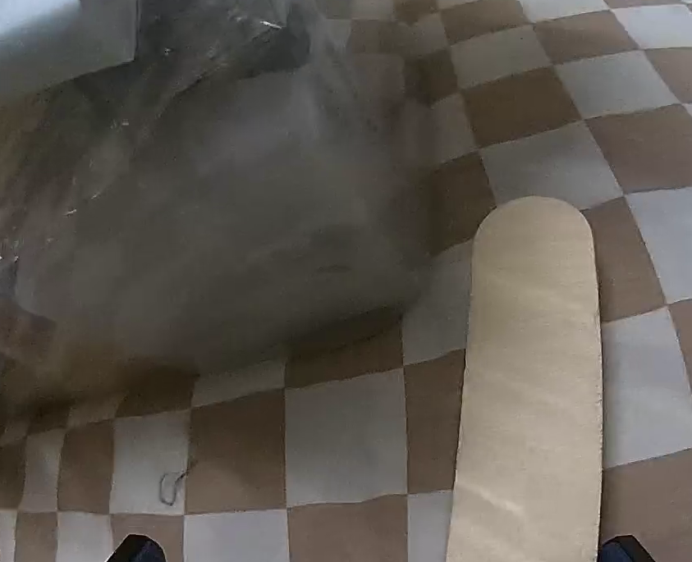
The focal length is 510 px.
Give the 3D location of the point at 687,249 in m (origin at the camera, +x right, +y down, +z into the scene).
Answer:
(0.095, -0.014, 0.121)

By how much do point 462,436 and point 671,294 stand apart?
2.74 inches

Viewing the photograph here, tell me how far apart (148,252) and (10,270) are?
40mm

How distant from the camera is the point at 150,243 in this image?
11.4 cm

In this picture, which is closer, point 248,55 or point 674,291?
point 248,55

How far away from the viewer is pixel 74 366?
0.545ft

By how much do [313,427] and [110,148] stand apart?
0.10m

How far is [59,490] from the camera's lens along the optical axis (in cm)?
18.0

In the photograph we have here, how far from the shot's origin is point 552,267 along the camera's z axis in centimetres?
13.1

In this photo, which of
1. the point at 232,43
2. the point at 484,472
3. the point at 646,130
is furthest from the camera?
the point at 646,130

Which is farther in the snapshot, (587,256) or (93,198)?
(587,256)

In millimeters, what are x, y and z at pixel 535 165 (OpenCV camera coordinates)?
(61, -41, 158)

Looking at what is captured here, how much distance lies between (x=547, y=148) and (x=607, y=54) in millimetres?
63

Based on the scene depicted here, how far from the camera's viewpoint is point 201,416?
0.17 m

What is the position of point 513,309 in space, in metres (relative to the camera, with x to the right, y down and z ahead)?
(0.044, 0.007, 0.130)

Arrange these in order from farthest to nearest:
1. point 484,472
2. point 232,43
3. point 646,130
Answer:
point 646,130 > point 484,472 > point 232,43

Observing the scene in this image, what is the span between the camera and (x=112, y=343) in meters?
0.15

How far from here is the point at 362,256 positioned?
0.431ft

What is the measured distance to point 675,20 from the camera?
17.1cm

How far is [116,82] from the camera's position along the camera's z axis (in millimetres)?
79

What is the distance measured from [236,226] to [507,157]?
9.8 cm

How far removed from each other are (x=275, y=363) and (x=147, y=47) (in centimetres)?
11.1

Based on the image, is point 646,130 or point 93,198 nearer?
point 93,198
